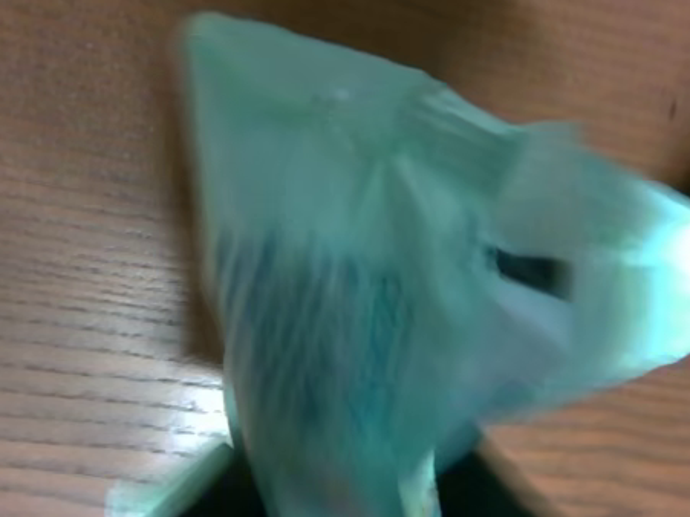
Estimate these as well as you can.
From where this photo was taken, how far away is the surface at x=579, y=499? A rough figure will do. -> Approx. 7 inches
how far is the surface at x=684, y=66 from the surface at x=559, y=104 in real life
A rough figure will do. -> Approx. 2 inches
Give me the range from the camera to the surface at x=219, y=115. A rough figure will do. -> Approx. 5 inches
